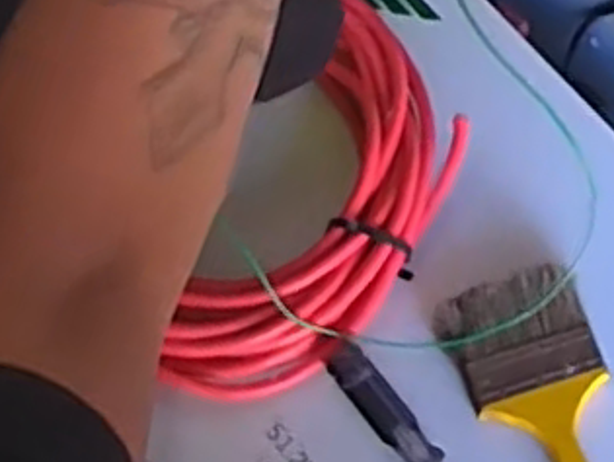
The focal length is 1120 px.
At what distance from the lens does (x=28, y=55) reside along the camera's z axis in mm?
383

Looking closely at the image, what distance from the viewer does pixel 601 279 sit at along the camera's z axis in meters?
0.80

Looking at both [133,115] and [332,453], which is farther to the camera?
[332,453]

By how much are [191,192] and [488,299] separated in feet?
1.23

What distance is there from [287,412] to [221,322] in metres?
0.08

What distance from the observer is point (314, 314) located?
749mm

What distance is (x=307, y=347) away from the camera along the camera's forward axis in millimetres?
749

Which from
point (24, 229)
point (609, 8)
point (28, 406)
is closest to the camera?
point (28, 406)

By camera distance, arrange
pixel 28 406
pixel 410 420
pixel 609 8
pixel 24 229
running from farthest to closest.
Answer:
pixel 609 8, pixel 410 420, pixel 24 229, pixel 28 406

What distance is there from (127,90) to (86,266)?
0.06 metres

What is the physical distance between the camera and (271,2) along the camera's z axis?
0.42m

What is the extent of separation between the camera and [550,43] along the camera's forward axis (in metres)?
0.92

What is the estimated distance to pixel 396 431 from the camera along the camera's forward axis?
722 millimetres

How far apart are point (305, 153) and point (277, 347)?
0.590 feet

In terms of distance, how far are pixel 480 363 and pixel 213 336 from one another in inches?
6.93

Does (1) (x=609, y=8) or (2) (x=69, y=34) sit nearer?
(2) (x=69, y=34)

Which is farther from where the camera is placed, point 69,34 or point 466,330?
point 466,330

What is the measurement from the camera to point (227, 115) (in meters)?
0.41

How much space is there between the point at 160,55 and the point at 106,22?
0.02m

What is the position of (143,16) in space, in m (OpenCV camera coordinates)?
(-0.053, -0.070, 0.384)

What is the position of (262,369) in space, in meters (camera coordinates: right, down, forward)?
(-0.030, 0.092, 0.748)

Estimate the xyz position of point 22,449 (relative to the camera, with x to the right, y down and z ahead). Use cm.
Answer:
(-8.1, 6.3, 32.8)

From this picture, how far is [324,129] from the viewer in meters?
0.86
